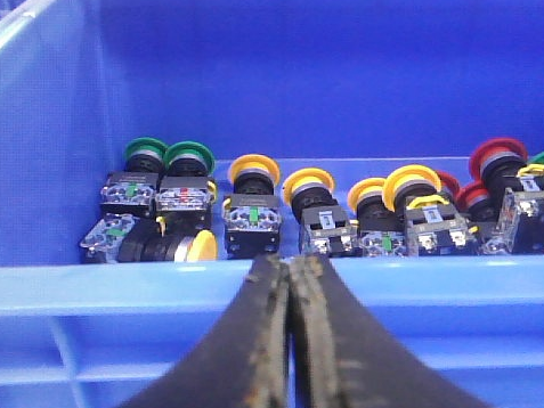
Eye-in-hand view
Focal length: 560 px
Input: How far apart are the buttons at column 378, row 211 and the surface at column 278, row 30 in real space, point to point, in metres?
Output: ~0.149 m
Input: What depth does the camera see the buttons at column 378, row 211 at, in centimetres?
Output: ~37.3 cm
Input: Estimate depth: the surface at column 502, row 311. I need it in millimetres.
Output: ~145 mm
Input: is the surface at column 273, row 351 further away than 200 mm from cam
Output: no
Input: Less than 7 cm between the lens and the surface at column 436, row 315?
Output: no
